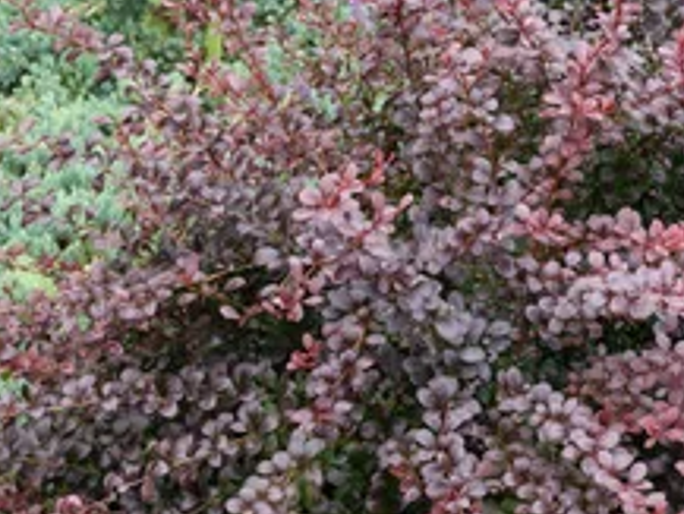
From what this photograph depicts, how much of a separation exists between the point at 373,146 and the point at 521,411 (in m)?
0.58

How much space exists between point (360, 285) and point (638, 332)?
549 millimetres

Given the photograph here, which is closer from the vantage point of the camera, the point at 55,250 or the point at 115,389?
the point at 115,389

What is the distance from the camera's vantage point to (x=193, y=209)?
3207mm

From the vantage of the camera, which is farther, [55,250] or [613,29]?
[55,250]

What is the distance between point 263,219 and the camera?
3.13 metres

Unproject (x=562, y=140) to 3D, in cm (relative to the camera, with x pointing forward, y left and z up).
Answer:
(299, -34, 18)

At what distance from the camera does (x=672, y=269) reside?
2865 millimetres

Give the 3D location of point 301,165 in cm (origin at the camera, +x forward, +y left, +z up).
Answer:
(320, 7, 15)

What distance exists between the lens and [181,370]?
321 centimetres

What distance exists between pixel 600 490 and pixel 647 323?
42 cm

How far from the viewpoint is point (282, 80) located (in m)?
3.75

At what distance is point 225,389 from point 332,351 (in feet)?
0.86

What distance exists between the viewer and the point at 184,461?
120 inches

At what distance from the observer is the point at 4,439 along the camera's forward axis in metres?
3.22

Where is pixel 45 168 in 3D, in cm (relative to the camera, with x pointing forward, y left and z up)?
(412, 61, 18)

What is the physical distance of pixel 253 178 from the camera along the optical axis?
3178mm

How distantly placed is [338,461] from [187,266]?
0.39 meters

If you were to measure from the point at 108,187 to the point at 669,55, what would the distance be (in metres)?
1.40

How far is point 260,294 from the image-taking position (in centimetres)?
310
